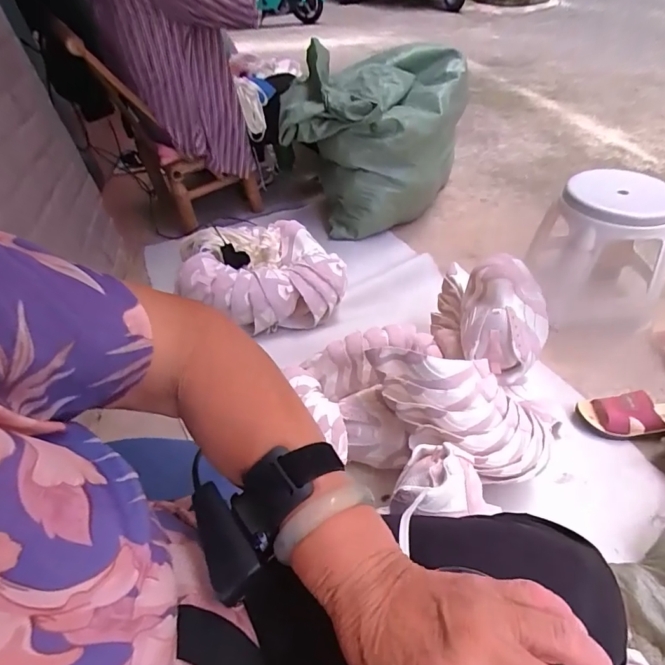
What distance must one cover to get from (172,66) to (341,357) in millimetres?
942

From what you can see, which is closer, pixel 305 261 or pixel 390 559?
pixel 390 559

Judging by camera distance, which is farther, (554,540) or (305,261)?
(305,261)

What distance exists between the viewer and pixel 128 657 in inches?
7.16

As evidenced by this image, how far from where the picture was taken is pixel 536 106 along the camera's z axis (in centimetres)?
221.9

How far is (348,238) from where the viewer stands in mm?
1423

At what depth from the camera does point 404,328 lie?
34.78 inches

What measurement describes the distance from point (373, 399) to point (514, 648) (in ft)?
2.048

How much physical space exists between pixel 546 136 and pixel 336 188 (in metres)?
1.243

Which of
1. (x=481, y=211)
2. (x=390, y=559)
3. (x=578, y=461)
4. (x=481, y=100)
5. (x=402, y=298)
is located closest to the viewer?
(x=390, y=559)

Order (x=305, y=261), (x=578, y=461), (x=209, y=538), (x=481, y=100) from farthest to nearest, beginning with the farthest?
(x=481, y=100) > (x=305, y=261) > (x=578, y=461) > (x=209, y=538)

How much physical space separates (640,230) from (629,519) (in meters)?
0.587

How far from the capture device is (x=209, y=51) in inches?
48.48

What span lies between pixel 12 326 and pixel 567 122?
101.91 inches

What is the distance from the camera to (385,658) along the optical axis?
0.195 meters

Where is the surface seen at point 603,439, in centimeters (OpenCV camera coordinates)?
(55.1, 21.7, 84.3)

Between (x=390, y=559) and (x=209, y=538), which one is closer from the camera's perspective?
(x=390, y=559)

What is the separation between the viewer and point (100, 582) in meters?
0.185

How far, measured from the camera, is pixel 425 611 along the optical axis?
20.3cm

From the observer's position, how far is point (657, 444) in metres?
0.806

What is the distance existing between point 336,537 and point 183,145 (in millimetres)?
1335

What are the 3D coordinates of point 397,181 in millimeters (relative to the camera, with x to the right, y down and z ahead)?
(198, -449, 1331)

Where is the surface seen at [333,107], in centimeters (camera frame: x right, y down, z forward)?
(0.7, -58.0, 116.8)
